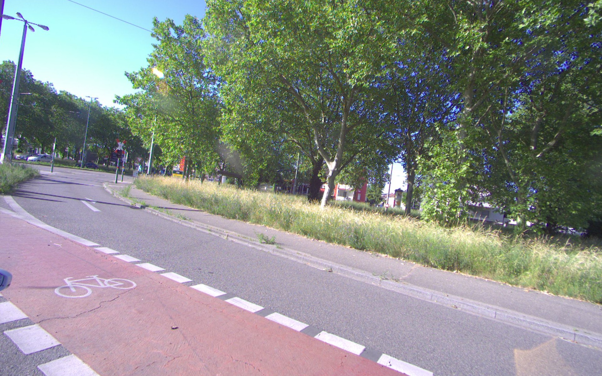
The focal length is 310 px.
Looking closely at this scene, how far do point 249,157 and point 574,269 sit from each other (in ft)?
85.4

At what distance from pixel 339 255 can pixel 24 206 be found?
995cm

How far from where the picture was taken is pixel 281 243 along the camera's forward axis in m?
8.76

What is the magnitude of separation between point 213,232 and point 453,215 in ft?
32.5

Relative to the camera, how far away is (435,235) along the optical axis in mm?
8870

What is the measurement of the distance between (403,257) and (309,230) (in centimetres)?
334

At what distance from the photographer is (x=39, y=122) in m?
60.9

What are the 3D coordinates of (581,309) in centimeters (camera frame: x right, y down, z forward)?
(522, 203, 578)

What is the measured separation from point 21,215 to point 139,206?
6354mm

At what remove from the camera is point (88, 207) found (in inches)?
461

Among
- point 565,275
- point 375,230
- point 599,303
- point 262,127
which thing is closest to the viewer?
point 599,303

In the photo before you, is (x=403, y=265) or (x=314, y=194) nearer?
(x=403, y=265)

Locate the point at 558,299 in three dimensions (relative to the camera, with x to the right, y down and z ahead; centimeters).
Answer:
(516, 200, 624)

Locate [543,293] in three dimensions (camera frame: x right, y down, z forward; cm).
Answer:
(513, 199, 659)

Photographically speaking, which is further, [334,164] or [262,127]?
[262,127]

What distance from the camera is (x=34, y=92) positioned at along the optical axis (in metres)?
61.4

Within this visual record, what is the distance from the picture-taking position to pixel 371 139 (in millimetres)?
29979

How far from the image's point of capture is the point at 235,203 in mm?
12940

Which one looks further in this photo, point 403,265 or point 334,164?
point 334,164

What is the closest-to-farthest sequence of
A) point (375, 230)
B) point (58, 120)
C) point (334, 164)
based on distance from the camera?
point (375, 230)
point (334, 164)
point (58, 120)

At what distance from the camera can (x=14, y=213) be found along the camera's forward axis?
8.33 m

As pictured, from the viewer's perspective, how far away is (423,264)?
8038 millimetres

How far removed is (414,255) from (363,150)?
23.6m
